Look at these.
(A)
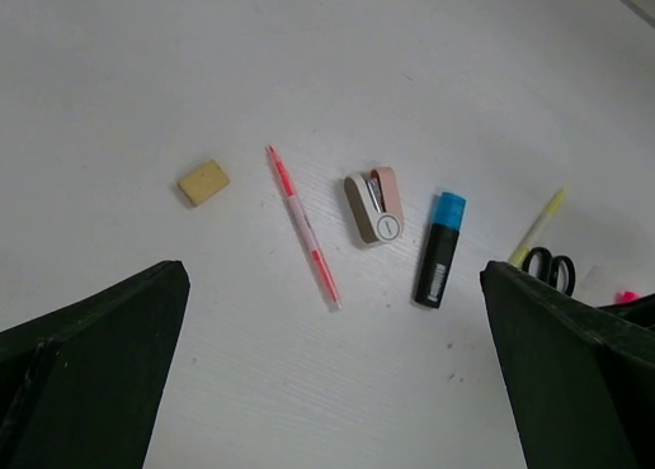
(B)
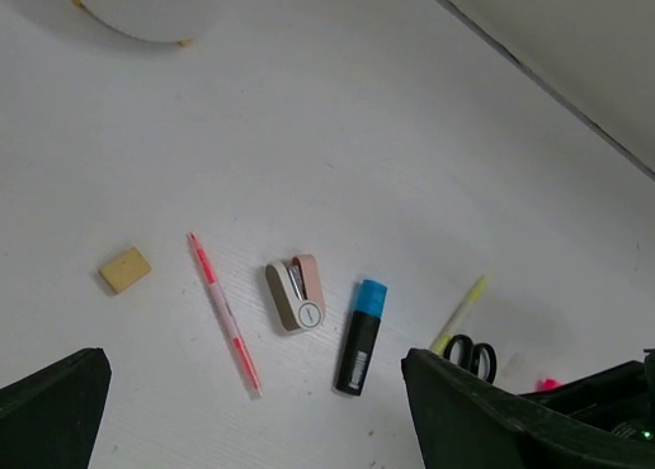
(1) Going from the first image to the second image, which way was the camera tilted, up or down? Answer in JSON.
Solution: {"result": "up"}
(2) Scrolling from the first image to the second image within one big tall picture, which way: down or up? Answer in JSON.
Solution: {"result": "up"}
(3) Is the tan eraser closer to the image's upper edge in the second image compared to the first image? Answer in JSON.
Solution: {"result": "no"}
